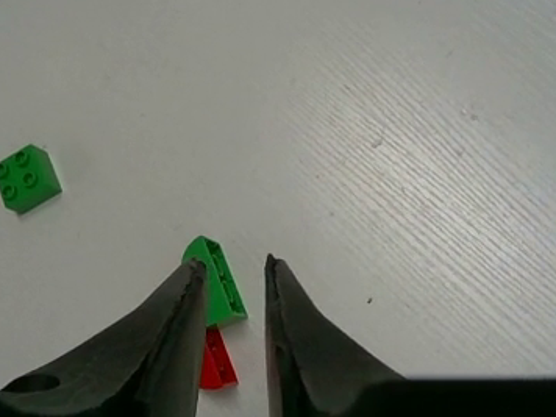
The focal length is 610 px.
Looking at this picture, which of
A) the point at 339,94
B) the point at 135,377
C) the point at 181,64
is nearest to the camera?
the point at 135,377

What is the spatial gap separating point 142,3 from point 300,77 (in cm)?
12.6

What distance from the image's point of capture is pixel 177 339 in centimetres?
9.7

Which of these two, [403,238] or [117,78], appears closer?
[403,238]

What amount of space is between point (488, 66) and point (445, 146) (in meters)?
0.053

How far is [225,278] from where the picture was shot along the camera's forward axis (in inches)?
13.59

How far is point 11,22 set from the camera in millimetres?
434

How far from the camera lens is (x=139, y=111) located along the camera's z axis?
397 mm

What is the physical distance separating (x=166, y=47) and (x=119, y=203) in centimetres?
10.8

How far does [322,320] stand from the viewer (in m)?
0.106

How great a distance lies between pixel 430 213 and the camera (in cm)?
34.5

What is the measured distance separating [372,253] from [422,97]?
9.6 cm

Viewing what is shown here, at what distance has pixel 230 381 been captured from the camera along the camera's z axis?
0.336m

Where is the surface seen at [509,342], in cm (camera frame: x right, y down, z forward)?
(12.1, 7.0, 32.3)

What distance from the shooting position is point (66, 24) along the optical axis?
0.423m

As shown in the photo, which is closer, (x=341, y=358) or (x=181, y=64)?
(x=341, y=358)

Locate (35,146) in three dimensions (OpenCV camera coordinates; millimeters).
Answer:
(-164, -42, 408)

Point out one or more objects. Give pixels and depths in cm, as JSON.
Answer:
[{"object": "red brick", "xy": [216, 358], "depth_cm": 33.4}, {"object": "green wedge brick", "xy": [225, 281], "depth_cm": 34.4}]
